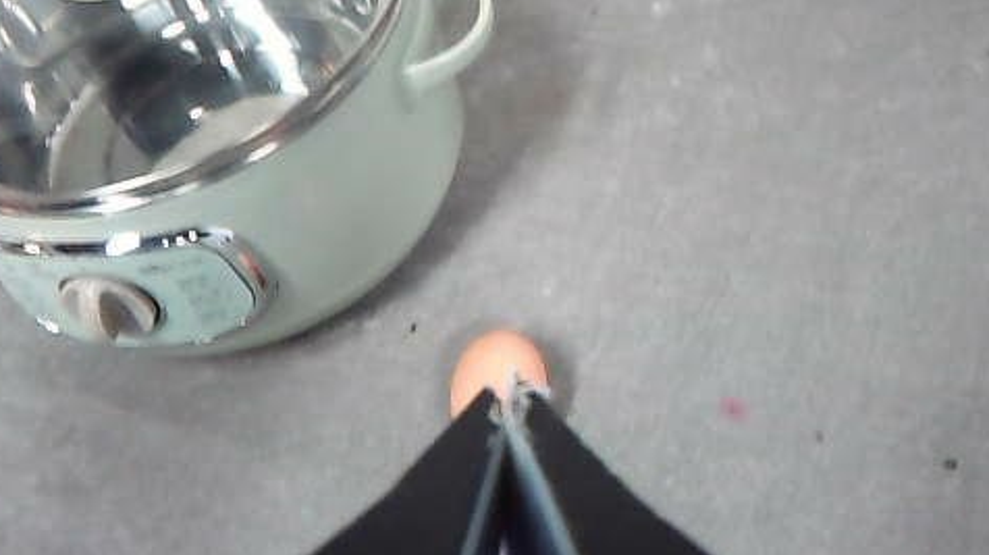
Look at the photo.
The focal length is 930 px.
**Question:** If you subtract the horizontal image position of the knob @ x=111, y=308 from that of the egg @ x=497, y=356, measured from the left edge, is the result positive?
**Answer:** yes

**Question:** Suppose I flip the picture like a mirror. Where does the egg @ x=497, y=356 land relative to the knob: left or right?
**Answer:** left

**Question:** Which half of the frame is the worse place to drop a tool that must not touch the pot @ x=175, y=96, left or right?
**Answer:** left

